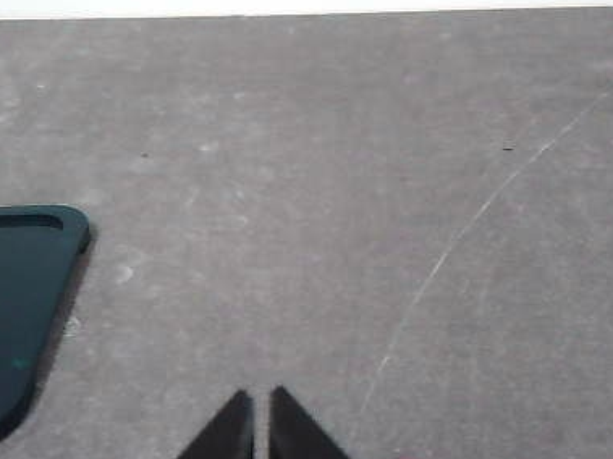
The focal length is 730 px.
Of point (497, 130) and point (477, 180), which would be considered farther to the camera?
point (497, 130)

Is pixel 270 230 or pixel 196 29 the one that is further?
pixel 196 29

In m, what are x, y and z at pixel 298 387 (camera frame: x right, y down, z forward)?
(-0.003, 0.062, 0.287)

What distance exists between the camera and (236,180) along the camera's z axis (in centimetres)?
42.8

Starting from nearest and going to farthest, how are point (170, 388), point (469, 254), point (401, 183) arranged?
point (170, 388), point (469, 254), point (401, 183)

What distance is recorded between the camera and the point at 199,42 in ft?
2.08

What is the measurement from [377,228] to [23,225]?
0.614 ft

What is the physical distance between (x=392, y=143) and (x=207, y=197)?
130 mm

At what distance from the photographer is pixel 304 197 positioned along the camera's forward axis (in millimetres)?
410

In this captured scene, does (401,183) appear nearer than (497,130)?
Yes

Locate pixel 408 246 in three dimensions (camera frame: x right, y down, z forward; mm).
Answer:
(51, 9, 370)

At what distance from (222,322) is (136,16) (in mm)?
456

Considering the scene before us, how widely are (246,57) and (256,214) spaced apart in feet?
0.81

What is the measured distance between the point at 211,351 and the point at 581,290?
0.561 feet

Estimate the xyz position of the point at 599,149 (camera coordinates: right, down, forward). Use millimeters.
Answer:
(179, -49, 463)

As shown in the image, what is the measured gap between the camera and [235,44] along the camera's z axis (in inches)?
24.74

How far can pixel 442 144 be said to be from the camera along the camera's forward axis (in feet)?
1.53

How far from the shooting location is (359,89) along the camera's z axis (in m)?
0.54

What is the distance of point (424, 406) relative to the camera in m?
0.28

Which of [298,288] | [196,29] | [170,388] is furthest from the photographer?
[196,29]

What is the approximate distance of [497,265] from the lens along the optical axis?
358 millimetres

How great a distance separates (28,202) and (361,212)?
0.19 metres

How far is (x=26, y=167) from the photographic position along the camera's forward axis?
43.8cm
